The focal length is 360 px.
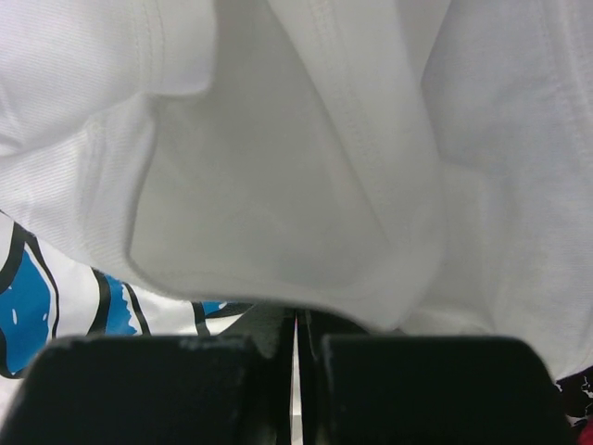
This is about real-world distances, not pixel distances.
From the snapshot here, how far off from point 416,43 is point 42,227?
0.148 meters

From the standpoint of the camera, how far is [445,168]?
128 mm

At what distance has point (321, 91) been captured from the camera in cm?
11.4

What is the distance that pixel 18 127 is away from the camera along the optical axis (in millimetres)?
123

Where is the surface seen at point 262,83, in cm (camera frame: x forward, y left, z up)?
(11.7, 1.2, 4.6)

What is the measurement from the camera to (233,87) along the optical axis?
0.116 m

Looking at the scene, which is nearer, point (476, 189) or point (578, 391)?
point (476, 189)

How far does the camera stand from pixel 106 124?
0.390 feet

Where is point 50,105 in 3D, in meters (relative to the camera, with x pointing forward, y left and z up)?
(0.117, 0.082, 0.040)

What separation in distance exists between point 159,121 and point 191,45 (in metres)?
0.026

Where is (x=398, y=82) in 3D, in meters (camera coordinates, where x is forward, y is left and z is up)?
(0.112, -0.031, 0.044)

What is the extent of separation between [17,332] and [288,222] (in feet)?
0.528

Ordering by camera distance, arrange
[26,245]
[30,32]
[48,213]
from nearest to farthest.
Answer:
1. [30,32]
2. [48,213]
3. [26,245]

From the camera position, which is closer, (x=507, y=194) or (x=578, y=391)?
(x=507, y=194)

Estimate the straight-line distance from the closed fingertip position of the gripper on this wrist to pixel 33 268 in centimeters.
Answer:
12.8

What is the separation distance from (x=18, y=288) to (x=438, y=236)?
197 mm

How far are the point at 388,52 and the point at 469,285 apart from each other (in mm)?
90

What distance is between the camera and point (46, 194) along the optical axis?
0.423 ft

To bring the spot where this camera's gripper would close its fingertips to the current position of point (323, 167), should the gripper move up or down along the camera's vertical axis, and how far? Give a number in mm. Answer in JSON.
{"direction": "up", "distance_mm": 40}

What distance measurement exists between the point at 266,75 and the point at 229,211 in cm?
4.8

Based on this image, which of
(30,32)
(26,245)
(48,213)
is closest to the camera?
(30,32)

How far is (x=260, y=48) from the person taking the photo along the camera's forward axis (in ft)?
0.368

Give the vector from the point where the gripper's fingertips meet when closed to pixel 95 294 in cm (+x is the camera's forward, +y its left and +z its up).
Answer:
(2.8, 9.9, -1.4)

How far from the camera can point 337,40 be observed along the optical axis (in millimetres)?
106

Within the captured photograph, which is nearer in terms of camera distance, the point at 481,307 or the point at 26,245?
the point at 481,307

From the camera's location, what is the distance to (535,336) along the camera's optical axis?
0.450ft

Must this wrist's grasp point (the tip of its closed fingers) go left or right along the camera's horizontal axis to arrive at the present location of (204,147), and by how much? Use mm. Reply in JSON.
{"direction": "left", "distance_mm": 31}
